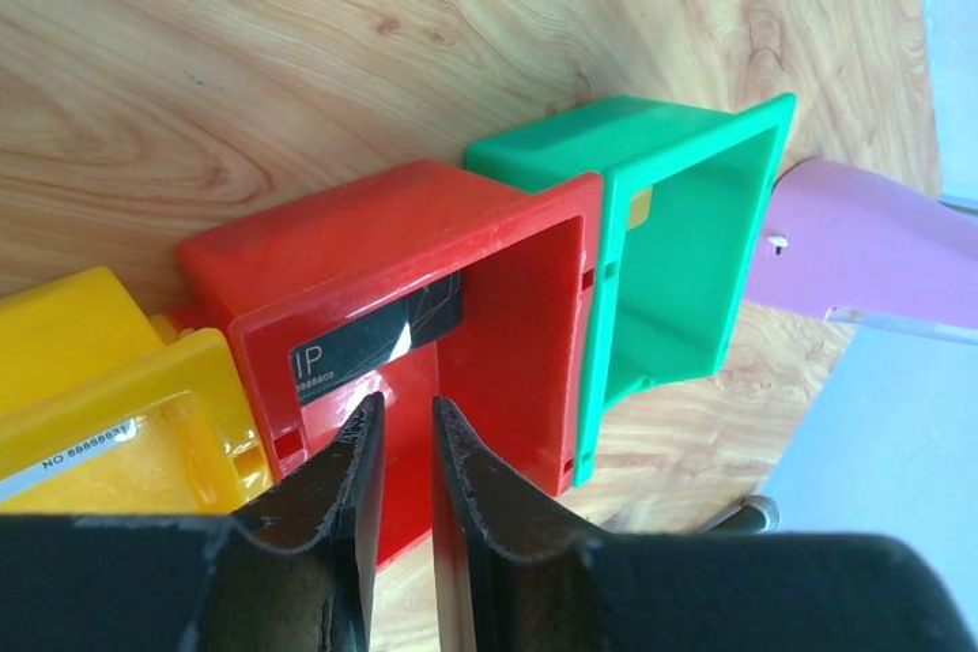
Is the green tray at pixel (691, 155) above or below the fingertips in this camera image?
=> Above
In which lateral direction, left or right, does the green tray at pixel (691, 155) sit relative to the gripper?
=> Right
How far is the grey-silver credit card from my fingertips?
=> 65 mm
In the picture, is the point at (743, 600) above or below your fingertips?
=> Below
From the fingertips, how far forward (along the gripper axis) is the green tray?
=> 93 mm
